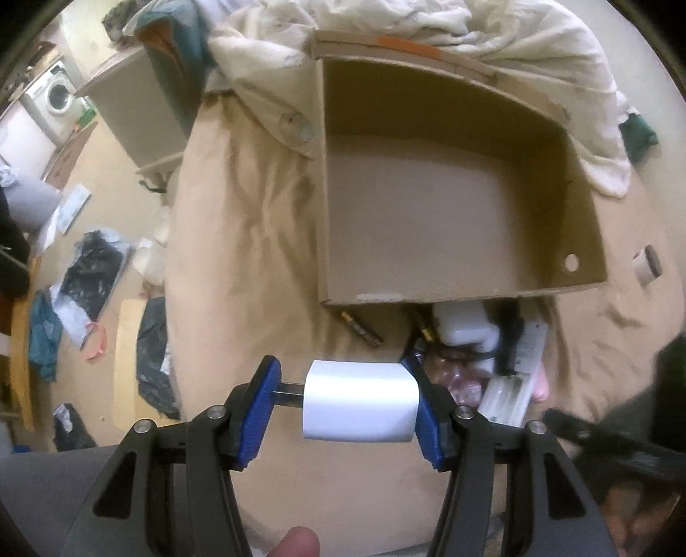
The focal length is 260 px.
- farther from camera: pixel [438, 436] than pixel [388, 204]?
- Nope.
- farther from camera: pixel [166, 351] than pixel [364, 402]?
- Yep.
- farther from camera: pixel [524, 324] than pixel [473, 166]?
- Nope.
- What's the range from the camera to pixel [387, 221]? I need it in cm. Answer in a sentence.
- Pixel [387, 221] is at a depth of 24.3 cm.
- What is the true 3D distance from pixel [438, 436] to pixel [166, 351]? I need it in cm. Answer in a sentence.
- In the real scene, pixel [438, 436] and pixel [166, 351] are separated by 61.7 cm, point to point.
